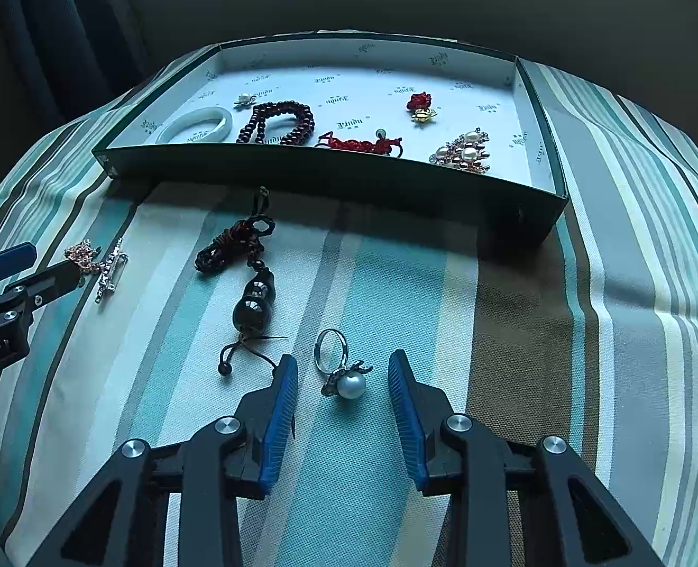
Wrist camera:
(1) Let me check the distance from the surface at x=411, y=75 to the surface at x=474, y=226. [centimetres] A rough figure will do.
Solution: They're about 19 centimetres apart.
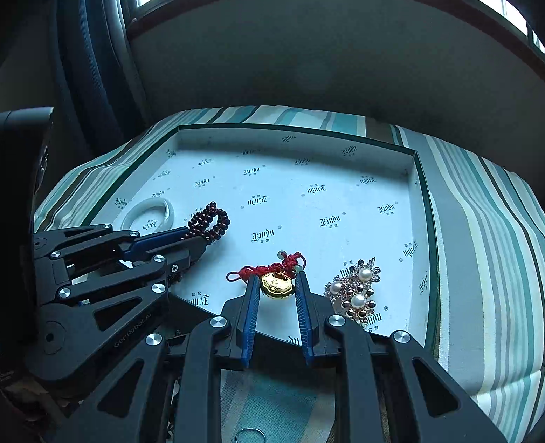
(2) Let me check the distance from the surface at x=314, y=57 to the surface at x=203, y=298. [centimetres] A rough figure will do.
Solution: They're about 63 centimetres apart.
